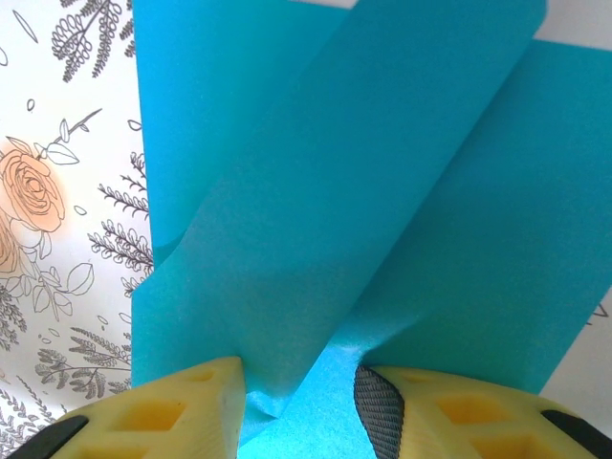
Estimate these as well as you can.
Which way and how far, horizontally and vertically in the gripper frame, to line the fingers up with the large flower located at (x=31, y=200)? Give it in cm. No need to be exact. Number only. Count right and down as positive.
[-9, -3]
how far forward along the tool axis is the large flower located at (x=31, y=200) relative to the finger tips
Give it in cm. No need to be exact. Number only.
4
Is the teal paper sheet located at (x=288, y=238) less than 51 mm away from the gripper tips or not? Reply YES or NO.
YES
